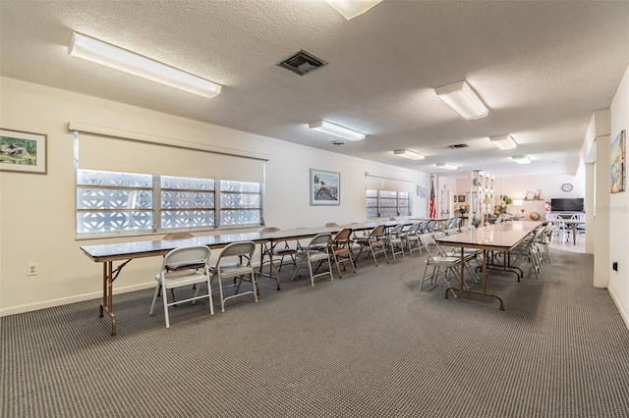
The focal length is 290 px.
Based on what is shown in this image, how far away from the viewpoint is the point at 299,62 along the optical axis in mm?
2887

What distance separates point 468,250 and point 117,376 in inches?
213

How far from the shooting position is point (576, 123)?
4.87m

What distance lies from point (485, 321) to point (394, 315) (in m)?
0.94

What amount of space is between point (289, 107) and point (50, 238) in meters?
3.55

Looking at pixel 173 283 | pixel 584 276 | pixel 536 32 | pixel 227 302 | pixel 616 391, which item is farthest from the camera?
pixel 584 276

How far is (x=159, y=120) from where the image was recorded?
4.48m

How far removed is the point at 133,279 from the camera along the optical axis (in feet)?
14.1

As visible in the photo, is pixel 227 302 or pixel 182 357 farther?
pixel 227 302

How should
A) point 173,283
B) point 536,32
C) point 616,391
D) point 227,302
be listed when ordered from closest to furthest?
1. point 616,391
2. point 536,32
3. point 173,283
4. point 227,302

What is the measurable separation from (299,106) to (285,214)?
2.84 meters

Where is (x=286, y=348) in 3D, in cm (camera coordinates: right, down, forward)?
(-25, 123, 252)

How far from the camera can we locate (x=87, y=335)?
9.30 ft

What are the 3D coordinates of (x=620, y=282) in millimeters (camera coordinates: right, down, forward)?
(3564, 852, 3342)

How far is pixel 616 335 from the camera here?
271cm

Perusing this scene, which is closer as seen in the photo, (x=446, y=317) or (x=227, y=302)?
(x=446, y=317)

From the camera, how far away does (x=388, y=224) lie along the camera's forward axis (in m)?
7.70

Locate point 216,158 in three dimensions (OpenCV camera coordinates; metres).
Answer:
(-1.78, -0.92, 5.22)

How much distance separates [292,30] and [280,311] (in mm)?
2912

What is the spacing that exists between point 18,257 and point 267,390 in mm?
3560

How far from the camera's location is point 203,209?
5.17 metres

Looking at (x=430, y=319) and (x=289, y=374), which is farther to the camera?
(x=430, y=319)

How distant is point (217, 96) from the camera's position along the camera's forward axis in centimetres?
384
